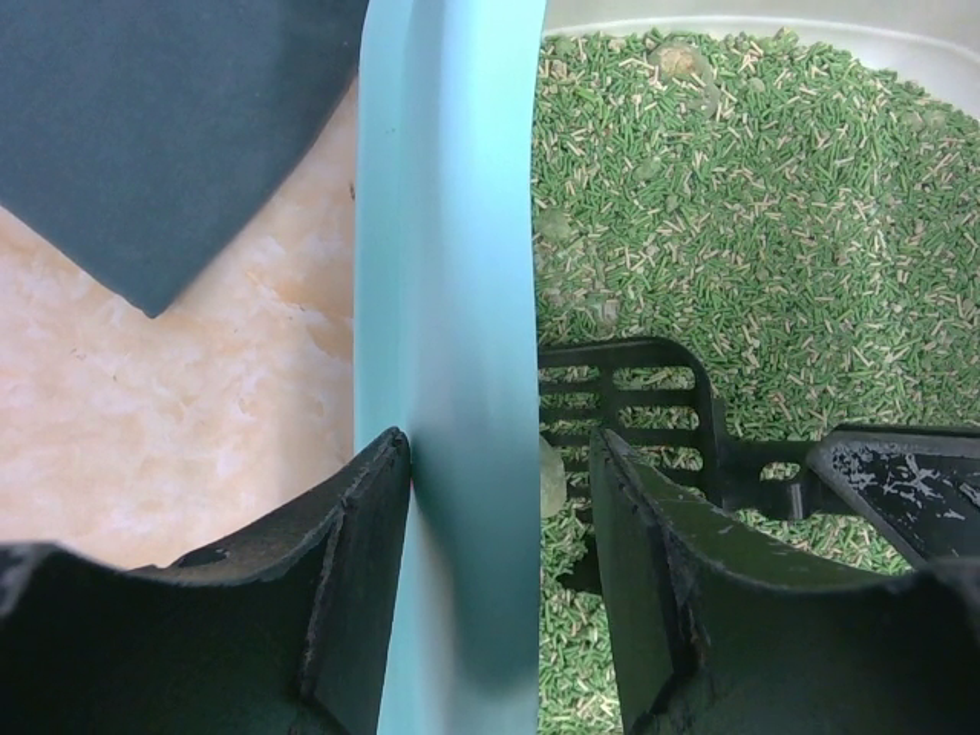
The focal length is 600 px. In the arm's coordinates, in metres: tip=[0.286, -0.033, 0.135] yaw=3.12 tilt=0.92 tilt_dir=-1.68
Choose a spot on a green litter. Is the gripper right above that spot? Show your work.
Green litter: at (760, 202)
Spot straight below the gripper: (501, 445)
Error right in the picture ≈ 0.129 m
Error up in the picture ≈ 0.099 m
Picture right, in the arm's axes = (cos(yaw), sin(yaw)) = (cos(3.12), sin(3.12)) = (-1.000, 0.022)
Picture up, in the arm's axes = (-sin(yaw), cos(yaw)) = (-0.022, -1.000)
Move = error right * picture right + error up * picture up = 0.129 * (-1.000, 0.022) + 0.099 * (-0.022, -1.000) = (-0.131, -0.096) m
Goal = tip + move = (0.286, -0.033) + (-0.131, -0.096) = (0.155, -0.129) m
Length of the move = sqrt((-0.131)^2 + (-0.096)^2) = 0.162 m
Lined up (within 0.02 m)? 0.162 >= 0.02, so no
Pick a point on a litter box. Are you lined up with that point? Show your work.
Litter box: at (444, 294)
Spot straight below the gripper: (501, 445)
Error right in the picture ≈ -0.015 m
Error up in the picture ≈ 0.032 m
Picture right, in the arm's axes = (cos(yaw), sin(yaw)) = (cos(3.12), sin(3.12)) = (-1.000, 0.022)
Picture up, in the arm's axes = (-sin(yaw), cos(yaw)) = (-0.022, -1.000)
Move = error right * picture right + error up * picture up = -0.015 * (-1.000, 0.022) + 0.032 * (-0.022, -1.000) = (0.014, -0.032) m
Goal = tip + move = (0.286, -0.033) + (0.014, -0.032) = (0.300, -0.065) m
Length of the move = sqrt(0.014^2 + (-0.032)^2) = 0.035 m
Lined up (within 0.02 m)? 0.035 >= 0.02, so no
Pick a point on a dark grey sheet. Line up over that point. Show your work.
Dark grey sheet: at (158, 115)
Spot straight below the gripper: (501, 445)
Error right in the picture ≈ -0.125 m
Error up in the picture ≈ 0.119 m
Picture right, in the arm's axes = (cos(yaw), sin(yaw)) = (cos(3.12), sin(3.12)) = (-1.000, 0.022)
Picture up, in the arm's axes = (-sin(yaw), cos(yaw)) = (-0.022, -1.000)
Move = error right * picture right + error up * picture up = -0.125 * (-1.000, 0.022) + 0.119 * (-0.022, -1.000) = (0.122, -0.122) m
Goal = tip + move = (0.286, -0.033) + (0.122, -0.122) = (0.408, -0.155) m
Length of the move = sqrt(0.122^2 + (-0.122)^2) = 0.173 m
Lined up to begin with (within 0.02 m)? 0.173 >= 0.02, so no
